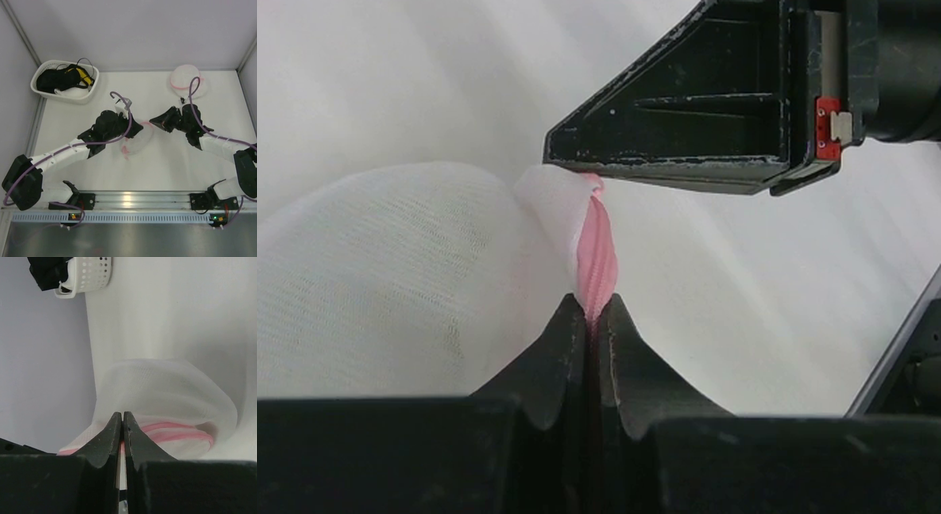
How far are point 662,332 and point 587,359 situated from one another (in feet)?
0.850

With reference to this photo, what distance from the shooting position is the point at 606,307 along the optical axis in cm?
12.9

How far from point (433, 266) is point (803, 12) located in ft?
0.714

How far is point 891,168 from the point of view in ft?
1.761

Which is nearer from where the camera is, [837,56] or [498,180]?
[837,56]

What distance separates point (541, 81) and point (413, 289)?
168 millimetres

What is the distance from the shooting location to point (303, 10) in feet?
0.957

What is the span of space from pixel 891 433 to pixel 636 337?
0.251 feet

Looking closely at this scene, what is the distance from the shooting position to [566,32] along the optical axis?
37.7 centimetres

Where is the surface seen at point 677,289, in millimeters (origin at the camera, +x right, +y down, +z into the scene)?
(55, 22, 372)

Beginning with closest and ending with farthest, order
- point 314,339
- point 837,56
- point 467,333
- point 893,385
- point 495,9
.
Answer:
point 837,56 < point 314,339 < point 467,333 < point 495,9 < point 893,385

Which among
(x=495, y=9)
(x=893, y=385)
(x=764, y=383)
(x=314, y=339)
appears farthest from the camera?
(x=893, y=385)

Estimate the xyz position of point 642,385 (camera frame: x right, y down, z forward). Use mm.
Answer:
(7, 20, 83)

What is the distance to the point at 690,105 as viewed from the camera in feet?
0.585

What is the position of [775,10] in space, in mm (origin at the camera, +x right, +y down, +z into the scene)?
(59, -82, 172)

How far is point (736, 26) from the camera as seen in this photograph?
18.1 centimetres

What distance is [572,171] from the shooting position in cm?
18.0

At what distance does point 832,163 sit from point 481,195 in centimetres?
20.9

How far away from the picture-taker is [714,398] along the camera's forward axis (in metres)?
0.366

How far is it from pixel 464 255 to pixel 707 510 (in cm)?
28.4

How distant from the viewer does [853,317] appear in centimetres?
45.4

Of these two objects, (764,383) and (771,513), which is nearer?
(771,513)

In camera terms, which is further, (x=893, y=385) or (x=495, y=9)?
(x=893, y=385)
